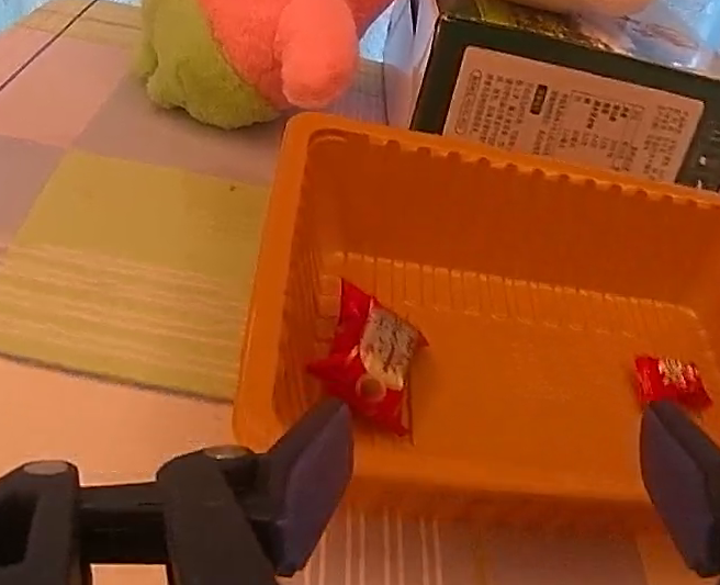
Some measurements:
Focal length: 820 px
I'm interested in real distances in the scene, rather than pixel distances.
spatial distance pixel (441, 182) to pixel (477, 121) ... 0.066 meters
pixel (111, 235) or pixel (265, 299) in front ... Pixel (265, 299)
closest to lens, pixel (362, 103) or pixel (679, 27) ... Pixel (679, 27)
depth reading for pixel (29, 317) ... 0.352 meters
pixel (679, 27) / pixel (111, 235) distance ... 0.399 meters
